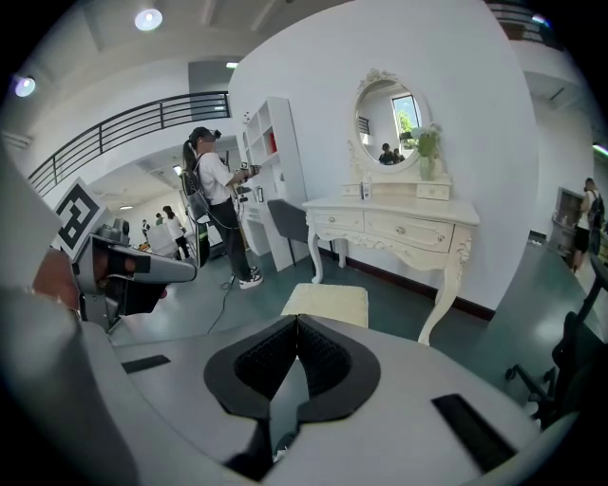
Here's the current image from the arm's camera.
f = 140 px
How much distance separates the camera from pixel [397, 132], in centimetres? about 67.9 centimetres
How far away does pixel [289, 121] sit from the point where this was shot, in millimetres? about 1295 millimetres
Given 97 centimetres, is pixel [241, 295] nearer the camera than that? no
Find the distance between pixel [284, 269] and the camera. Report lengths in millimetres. about 1723 millimetres
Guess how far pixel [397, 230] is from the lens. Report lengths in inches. about 22.2 inches
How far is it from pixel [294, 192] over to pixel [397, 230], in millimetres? about 1236 millimetres
